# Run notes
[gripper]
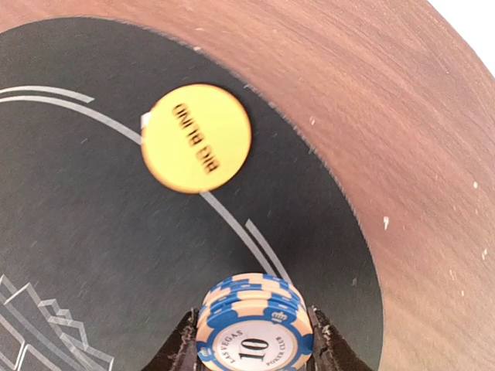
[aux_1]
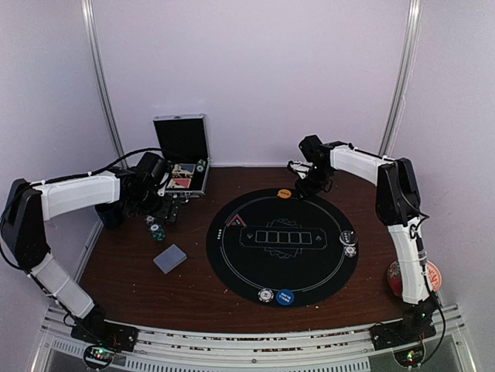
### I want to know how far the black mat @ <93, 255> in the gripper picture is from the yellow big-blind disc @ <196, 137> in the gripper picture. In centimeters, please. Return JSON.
{"value_cm": 8.2}

